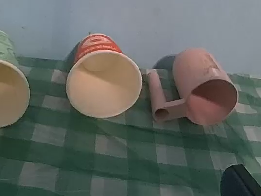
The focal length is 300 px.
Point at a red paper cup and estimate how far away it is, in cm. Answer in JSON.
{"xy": [103, 76], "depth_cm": 39.2}
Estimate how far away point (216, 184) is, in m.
0.295
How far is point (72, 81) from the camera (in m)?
0.344
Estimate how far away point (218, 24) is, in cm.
44.8
